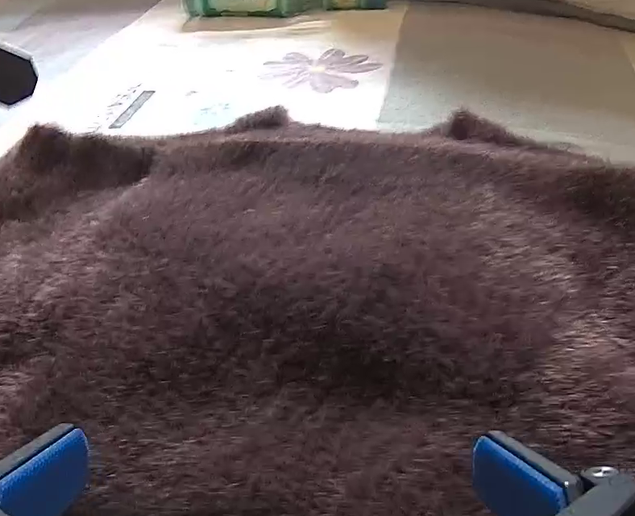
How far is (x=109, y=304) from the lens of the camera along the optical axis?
257 millimetres

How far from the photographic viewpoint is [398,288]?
24.4 centimetres

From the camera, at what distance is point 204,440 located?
20.9 cm

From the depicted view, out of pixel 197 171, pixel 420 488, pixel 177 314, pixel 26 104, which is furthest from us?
pixel 26 104

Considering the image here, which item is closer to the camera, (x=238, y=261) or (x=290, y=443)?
(x=290, y=443)

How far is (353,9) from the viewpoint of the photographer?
65.4cm

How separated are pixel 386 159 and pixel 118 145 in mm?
166

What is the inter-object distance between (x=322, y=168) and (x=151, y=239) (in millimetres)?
95

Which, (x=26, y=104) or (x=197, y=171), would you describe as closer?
(x=197, y=171)

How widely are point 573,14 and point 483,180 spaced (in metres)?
0.44

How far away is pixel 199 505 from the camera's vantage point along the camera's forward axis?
0.620 feet

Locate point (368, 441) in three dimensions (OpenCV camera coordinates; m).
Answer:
(0.018, 0.063, 0.204)

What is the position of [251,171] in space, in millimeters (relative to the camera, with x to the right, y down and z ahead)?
(-35, -46, 323)

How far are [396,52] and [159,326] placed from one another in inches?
15.76

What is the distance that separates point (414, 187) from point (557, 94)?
248 mm

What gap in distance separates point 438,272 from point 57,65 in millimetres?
554

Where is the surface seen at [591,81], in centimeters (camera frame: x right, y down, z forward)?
(24.3, -15.8, 48.6)

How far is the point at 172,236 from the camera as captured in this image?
11.22 inches

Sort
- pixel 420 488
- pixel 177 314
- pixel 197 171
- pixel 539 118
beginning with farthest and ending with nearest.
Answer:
pixel 539 118
pixel 197 171
pixel 177 314
pixel 420 488

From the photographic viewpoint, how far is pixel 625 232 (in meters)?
0.27

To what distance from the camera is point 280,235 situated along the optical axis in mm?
275

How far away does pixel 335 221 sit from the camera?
27.9 centimetres
